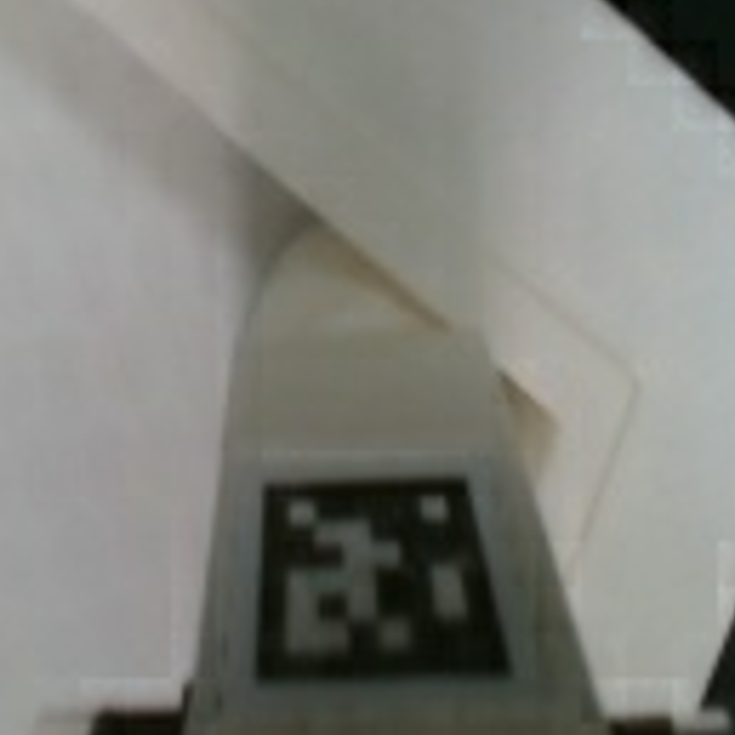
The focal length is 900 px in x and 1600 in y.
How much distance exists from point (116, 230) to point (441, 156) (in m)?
0.053

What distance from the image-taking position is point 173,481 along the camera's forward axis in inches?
5.52

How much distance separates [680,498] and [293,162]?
0.054 metres

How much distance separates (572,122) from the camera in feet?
0.349

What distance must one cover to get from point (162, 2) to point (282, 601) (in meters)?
0.047

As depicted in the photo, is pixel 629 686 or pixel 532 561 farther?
pixel 629 686

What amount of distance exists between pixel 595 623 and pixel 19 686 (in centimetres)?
9.1

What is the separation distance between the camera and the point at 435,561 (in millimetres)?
76

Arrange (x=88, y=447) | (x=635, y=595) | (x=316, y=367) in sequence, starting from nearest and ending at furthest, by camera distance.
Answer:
1. (x=316, y=367)
2. (x=635, y=595)
3. (x=88, y=447)

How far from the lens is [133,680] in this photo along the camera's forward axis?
0.482 ft

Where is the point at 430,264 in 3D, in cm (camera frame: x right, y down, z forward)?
(0.8, -0.7, 10.9)

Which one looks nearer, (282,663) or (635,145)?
(282,663)

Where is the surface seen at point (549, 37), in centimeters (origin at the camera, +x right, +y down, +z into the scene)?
(2.1, -2.1, 10.4)

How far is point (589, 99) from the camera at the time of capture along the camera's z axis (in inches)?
4.17

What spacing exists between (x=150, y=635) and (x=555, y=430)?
0.228 feet

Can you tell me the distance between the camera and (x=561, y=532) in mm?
116

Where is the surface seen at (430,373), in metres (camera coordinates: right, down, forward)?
(0.007, 0.000, 0.097)

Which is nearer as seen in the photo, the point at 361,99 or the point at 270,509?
the point at 270,509

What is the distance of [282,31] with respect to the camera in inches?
4.03

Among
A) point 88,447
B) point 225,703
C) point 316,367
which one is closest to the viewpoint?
point 225,703

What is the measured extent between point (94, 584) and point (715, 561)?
92mm

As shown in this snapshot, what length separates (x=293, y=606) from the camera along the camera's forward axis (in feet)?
0.236

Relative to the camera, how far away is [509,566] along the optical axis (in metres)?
0.076
